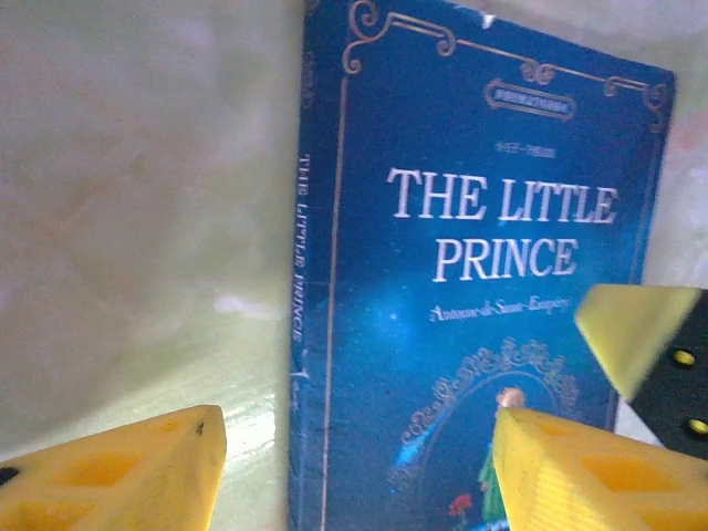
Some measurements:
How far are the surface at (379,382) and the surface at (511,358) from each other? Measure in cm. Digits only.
5.5
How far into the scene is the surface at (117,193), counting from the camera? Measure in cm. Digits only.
9.5
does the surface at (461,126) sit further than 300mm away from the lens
No
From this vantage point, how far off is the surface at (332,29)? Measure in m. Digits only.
0.107
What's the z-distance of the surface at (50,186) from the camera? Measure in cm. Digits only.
8.8
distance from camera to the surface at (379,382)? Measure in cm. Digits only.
13.0
